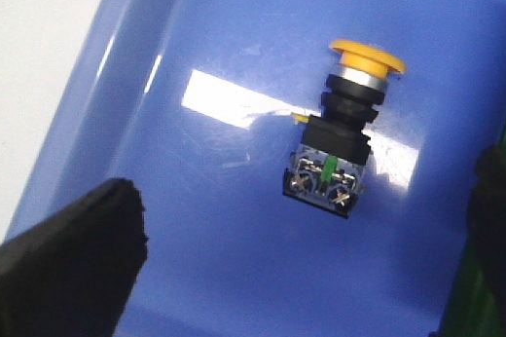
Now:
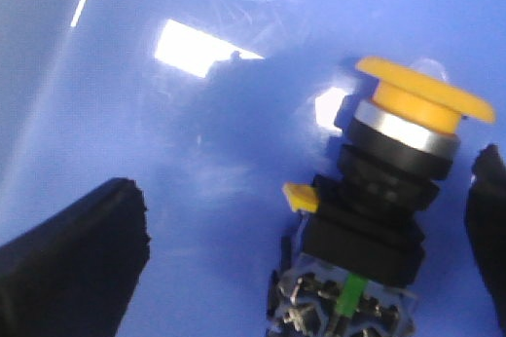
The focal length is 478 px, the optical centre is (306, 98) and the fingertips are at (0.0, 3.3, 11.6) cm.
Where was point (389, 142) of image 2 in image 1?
[347, 82]
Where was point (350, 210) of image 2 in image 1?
[327, 121]
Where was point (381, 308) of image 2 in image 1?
[346, 175]
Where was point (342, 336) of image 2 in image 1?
[325, 192]
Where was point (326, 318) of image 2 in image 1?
[315, 182]
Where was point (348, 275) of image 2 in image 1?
[327, 156]
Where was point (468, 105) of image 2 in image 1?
[390, 60]
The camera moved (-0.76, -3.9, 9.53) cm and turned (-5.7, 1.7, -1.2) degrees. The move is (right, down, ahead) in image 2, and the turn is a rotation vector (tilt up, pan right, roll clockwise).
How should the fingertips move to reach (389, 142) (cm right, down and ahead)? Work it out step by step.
In image 1: (347, 82)
Lens distortion: small
Corrected for the turn = (347, 82) rotated by (5.7, -1.7, 1.2) degrees = (334, 35)
Disparity in y = 35 − 142 = -107 px
Pixels from centre = 35 − 98 = -63 px
Depth = (focal length × move down − pixels from centre × move ahead) / disparity = (478 × (-3.9) − (-63) × 9.53) / (-107) = (-1864.2 − (-600.39)) / (-107) = -1263.81 / (-107) = 11.8 cm
Right of the camera = (x − centre x) × depth / focal length = (389 − 306) × 11.8 / 478 = 2.0 cm
Down from the camera = (y − centre y) × depth / focal length = (142 − 98) × 11.8 / 478 = 1.1 cm
Offset = (right, down, depth) − fingertips = (2.0, 1.1, 11.8) − (0.0, 3.3, 11.6) = (2.0, -2.2, 0.2) cm
Between the fingers? no
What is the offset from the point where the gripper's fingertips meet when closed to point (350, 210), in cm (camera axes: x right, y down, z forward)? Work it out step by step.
In image 1: (327, 121)
Lens distortion: small
Corrected for the turn = (327, 121) rotated by (5.7, -1.7, 1.2) degrees = (313, 74)
Disparity in y = 74 − 210 = -136 px
Pixels from centre = 74 − 98 = -24 px
Depth = (focal length × move down − pixels from centre × move ahead) / disparity = (478 × (-3.9) − (-24) × 9.53) / (-136) = (-1864.2 − (-228.72)) / (-136) = -1635.48 / (-136) = 12.0 cm
Right of the camera = (x − centre x) × depth / focal length = (350 − 306) × 12.0 / 478 = 1.1 cm
Down from the camera = (y − centre y) × depth / focal length = (210 − 98) × 12.0 / 478 = 2.8 cm
Offset = (right, down, depth) − fingertips = (1.1, 2.8, 12.0) − (0.0, 3.3, 11.6) = (1.1, -0.5, 0.4) cm
Between the fingers? maybe
